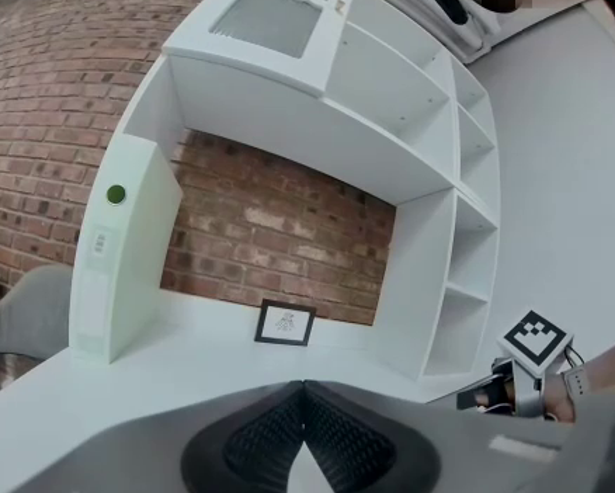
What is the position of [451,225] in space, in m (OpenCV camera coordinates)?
(0.362, -0.062, 0.482)

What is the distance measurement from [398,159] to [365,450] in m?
0.543

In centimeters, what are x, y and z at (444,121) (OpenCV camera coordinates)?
(41.8, -40.0, 56.0)

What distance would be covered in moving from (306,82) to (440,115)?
1.659 feet

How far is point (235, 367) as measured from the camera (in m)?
0.328

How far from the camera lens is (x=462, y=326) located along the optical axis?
0.593m

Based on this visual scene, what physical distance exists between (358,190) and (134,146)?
0.669 meters

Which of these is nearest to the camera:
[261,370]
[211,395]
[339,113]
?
[211,395]

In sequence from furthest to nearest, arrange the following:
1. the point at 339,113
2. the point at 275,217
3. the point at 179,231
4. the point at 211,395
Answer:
the point at 275,217 → the point at 179,231 → the point at 339,113 → the point at 211,395

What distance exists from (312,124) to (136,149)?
0.338 meters

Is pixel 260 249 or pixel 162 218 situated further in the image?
pixel 260 249

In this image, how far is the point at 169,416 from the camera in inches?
2.15

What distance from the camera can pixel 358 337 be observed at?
0.628 m

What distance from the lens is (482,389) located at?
0.499ft

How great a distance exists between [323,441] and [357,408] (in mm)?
29

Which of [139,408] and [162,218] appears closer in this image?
[139,408]

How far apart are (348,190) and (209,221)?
467 millimetres

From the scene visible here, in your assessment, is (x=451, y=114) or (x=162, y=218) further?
(x=451, y=114)

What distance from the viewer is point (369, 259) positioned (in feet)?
2.480

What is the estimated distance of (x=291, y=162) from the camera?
0.668 m

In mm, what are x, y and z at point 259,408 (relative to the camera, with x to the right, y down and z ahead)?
(-20, 64, 68)

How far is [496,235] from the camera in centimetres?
57.8

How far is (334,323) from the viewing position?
0.601 m
